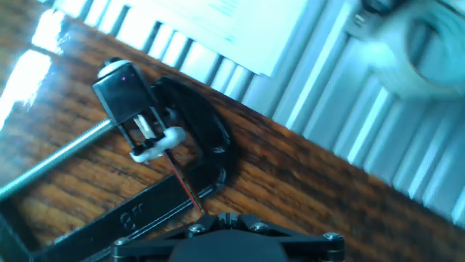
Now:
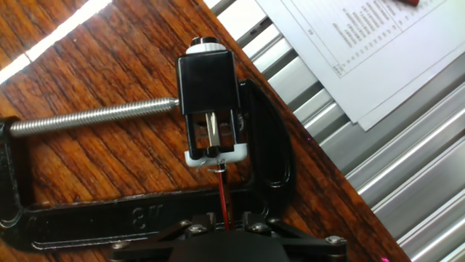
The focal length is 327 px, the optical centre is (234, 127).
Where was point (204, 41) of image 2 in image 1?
[109, 62]
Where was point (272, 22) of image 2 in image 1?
[162, 23]
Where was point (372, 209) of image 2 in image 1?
[303, 135]
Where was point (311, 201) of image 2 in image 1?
[255, 150]
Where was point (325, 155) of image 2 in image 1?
[250, 109]
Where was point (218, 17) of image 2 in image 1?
[116, 38]
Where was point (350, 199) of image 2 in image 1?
[283, 135]
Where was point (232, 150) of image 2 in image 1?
[164, 135]
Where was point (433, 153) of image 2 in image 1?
[329, 71]
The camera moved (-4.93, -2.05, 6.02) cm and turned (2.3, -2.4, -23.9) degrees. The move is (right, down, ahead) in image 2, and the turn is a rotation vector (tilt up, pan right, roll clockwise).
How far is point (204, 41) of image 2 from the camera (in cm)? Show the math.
Same point in image 1: (109, 62)
Lens distortion: small
Corrected for the turn = (109, 62) rotated by (-2.3, 2.4, 23.9) degrees = (159, 35)
Parallax in x = 159 - 204 = -45 px
Pixels from centre = 159 - 234 = -75 px
Depth = (focal length · move right - pixels from centre · move ahead) / parallax = (327 · (-4.93) - (-75) · 6.02) / (-45) = (-1612.11 - (-451.5)) / (-45) = -1160.61 / (-45) = 25.8 cm
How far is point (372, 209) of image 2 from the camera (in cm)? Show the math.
Same point in image 1: (303, 135)
Lens distortion: small
Corrected for the turn = (303, 135) rotated by (-2.3, 2.4, 23.9) degrees = (305, 178)
Parallax in x = 305 - 372 = -67 px
Pixels from centre = 305 - 234 = 71 px
Depth = (focal length · move right - pixels from centre · move ahead) / parallax = (327 · (-4.93) - 71 · 6.02) / (-67) = (-1612.11 - 427.42) / (-67) = -2039.53 / (-67) = 30.4 cm
